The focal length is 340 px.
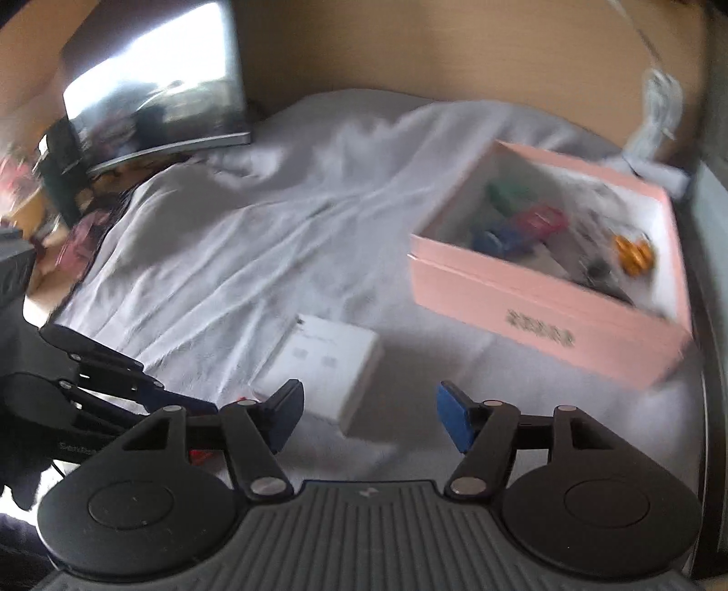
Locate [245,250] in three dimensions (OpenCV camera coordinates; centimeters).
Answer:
(-13.6, -6.3, 35.2)

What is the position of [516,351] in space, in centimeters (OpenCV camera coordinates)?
(10.3, 3.0, 22.3)

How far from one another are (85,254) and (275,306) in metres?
0.469

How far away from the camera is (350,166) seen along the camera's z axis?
1.334ft

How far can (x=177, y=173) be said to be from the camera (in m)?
0.433

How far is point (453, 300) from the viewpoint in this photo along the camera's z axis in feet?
0.783

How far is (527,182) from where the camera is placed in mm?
319

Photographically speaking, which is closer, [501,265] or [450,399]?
[450,399]

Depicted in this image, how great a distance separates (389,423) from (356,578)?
172 mm

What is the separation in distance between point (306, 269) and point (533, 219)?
21.4 cm

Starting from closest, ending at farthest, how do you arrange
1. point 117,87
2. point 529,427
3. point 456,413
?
point 529,427
point 456,413
point 117,87

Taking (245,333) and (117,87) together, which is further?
(117,87)

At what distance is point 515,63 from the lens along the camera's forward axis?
29.6 centimetres

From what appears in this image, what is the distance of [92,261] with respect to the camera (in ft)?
1.318

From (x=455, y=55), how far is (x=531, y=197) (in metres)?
0.203

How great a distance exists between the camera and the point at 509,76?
0.313 m

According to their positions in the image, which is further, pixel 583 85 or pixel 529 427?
pixel 583 85

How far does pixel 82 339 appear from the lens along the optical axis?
0.181 metres

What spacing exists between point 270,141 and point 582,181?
15.57 inches

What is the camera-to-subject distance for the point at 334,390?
0.652 ft

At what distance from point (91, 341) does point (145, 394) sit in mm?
66

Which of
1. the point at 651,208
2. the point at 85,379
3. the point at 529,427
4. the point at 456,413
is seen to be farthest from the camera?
the point at 651,208

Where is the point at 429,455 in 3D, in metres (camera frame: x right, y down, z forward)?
(0.035, 0.086, 0.184)
